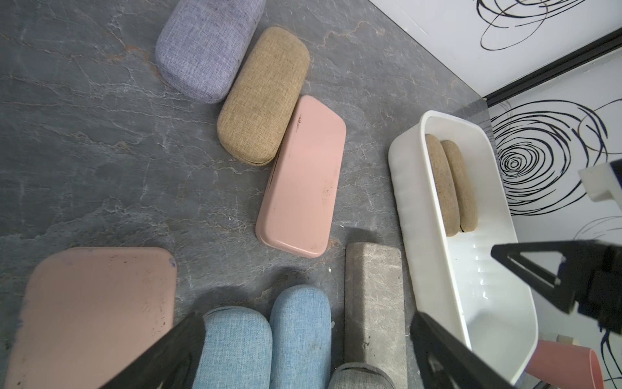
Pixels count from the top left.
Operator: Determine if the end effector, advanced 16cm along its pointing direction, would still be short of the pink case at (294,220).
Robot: no
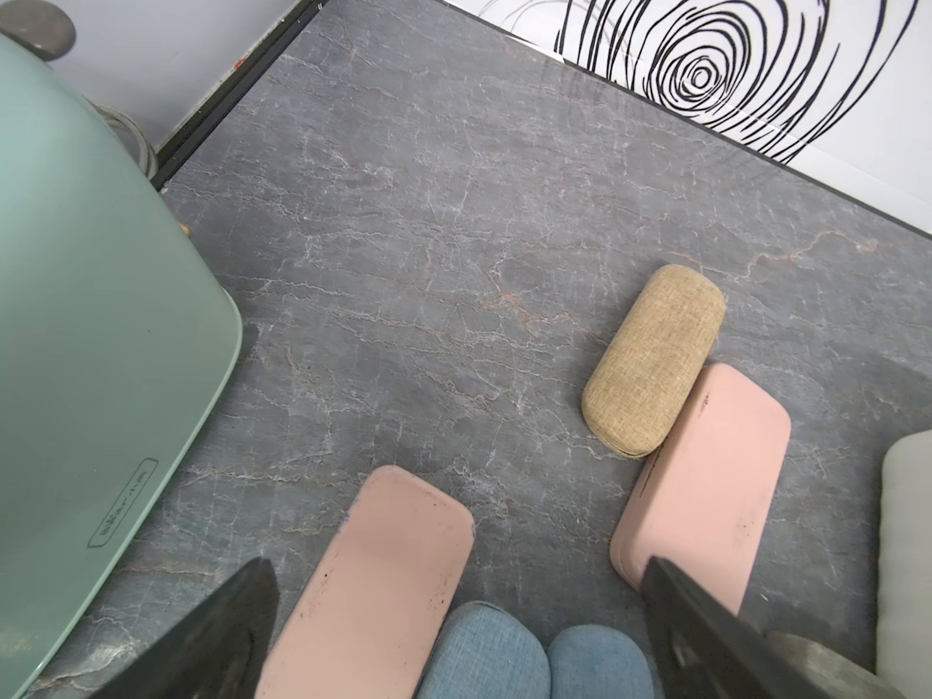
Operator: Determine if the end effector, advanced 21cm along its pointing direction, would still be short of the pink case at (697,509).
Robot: no
